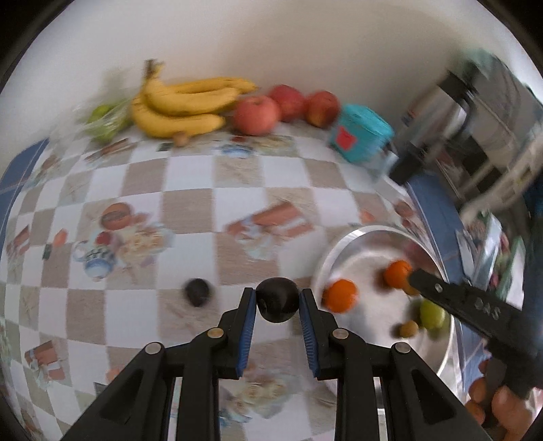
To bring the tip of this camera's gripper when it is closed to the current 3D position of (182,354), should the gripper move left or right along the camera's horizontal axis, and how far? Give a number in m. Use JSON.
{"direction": "left", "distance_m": 0.037}

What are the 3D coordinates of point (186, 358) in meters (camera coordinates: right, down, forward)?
(-0.035, 0.047, 0.067)

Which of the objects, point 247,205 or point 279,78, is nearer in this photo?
point 247,205

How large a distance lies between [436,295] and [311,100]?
376 mm

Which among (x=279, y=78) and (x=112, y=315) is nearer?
(x=112, y=315)

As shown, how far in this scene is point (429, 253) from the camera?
24.4 cm

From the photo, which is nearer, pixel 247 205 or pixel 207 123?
pixel 247 205

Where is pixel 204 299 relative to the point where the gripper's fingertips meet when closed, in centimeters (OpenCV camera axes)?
(-6.5, 2.0, 4.7)

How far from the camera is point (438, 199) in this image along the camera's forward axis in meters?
0.377

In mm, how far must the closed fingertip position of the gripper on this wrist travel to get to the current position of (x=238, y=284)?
86

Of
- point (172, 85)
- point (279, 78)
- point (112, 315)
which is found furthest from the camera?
point (279, 78)

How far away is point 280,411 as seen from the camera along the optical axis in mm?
155

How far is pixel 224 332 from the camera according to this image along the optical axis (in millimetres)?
80

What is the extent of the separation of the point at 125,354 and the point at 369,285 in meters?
0.289

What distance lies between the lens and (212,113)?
28.4 cm

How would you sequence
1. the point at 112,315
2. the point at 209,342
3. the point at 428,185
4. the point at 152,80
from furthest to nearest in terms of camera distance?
the point at 428,185 → the point at 152,80 → the point at 112,315 → the point at 209,342

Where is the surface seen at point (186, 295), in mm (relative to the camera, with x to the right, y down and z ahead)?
(-82, 53, 177)

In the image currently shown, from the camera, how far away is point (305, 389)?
170 mm

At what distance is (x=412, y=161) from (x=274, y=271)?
262 millimetres

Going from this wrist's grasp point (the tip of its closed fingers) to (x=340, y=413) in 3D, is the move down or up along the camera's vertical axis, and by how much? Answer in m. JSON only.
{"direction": "down", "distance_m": 0.019}

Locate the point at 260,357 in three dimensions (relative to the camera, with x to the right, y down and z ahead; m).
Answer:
(-0.014, 0.114, 0.179)

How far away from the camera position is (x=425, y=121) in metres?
0.306

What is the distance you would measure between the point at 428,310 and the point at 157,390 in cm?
29.7

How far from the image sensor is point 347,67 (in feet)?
1.049

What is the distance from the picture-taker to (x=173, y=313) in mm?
179

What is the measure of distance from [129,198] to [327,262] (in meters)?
0.251

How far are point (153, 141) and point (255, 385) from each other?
36.1 cm
